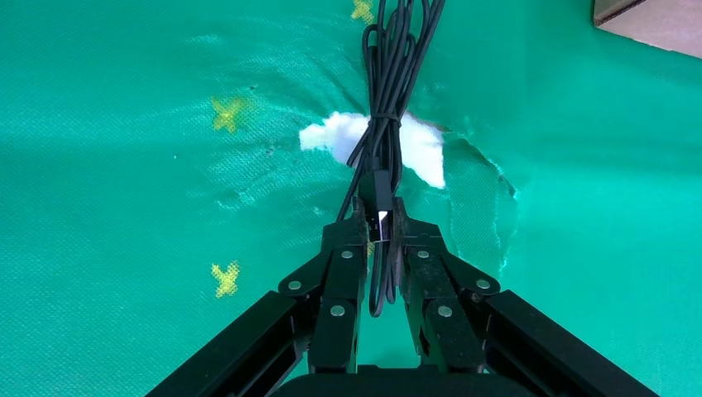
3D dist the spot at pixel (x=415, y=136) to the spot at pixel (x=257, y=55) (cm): 9
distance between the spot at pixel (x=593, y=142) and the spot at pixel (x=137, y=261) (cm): 25
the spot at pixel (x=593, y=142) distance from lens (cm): 21
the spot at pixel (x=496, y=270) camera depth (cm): 20
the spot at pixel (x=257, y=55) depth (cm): 17
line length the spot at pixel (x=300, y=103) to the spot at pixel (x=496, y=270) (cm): 14
